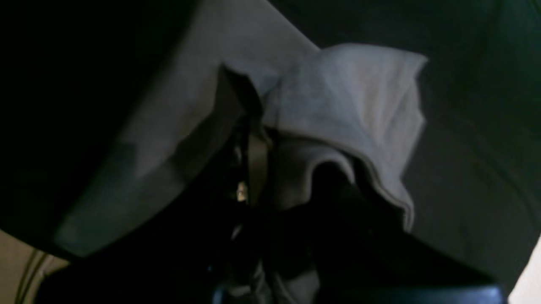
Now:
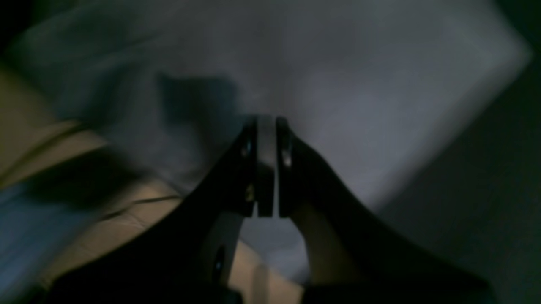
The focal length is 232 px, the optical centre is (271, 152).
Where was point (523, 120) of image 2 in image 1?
[432, 156]
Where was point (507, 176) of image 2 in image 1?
[434, 193]
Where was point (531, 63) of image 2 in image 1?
[427, 124]
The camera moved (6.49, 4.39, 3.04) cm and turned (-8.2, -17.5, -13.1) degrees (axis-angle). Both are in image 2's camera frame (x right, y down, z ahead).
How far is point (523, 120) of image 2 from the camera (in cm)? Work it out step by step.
Same point in image 1: (432, 156)
Lens distortion: too large to triangulate
Estimated depth ≈ 15.9 cm
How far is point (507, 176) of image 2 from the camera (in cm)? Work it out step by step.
Same point in image 1: (434, 193)
Lens distortion: small
Without the rotation = (434, 193) rotated by (8.2, 17.5, 13.1) degrees = (549, 223)
Disparity in y = 223 - 176 = 47 px
Pixels from centre = 223 - 152 = 71 px
Depth = (focal length · move down - pixels from centre · move ahead) / disparity = (232 · 4.39 - 71 · 3.04) / 47 = (1018.48 - 215.84) / 47 = 802.64 / 47 = 17.1 cm
